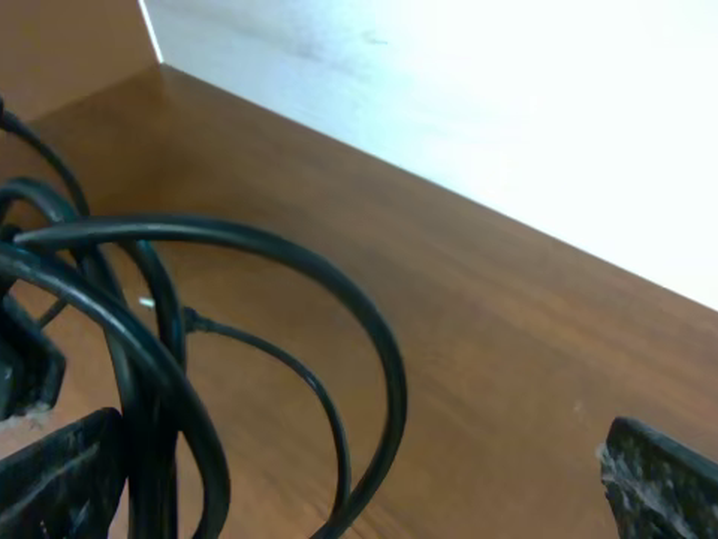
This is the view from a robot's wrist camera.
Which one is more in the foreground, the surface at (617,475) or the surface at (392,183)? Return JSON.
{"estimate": "surface at (617,475)"}
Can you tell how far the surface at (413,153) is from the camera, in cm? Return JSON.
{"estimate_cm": 66.8}
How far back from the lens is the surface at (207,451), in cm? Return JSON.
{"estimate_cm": 10.0}
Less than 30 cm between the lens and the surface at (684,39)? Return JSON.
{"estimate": false}
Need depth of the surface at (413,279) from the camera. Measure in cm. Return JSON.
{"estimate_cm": 55.9}
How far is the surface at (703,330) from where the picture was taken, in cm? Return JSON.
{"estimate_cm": 49.8}
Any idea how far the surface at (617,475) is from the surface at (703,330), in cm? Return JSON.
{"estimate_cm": 51.5}
